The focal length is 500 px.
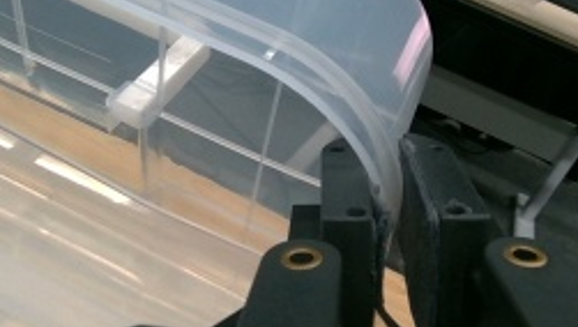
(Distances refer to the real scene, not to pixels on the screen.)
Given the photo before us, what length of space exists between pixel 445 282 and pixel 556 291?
0.062ft

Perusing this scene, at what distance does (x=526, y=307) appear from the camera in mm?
59

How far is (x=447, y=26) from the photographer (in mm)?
1692

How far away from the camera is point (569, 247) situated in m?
1.66

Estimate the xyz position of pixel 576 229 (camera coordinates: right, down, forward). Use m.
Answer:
(1.065, 0.245, 1.760)

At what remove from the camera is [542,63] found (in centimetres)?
156.3

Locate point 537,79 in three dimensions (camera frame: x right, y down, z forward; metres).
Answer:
(0.835, -0.281, 1.591)

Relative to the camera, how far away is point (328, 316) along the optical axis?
6.0 cm

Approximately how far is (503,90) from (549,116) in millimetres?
188

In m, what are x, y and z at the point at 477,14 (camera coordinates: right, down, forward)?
(0.393, -0.309, 0.993)

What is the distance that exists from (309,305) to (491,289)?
0.03 meters

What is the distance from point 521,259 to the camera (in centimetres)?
7.0

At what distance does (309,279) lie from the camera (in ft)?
0.22

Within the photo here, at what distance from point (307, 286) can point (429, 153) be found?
4.7cm

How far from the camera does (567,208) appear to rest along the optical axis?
1844 millimetres

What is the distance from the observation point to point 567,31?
1015 millimetres
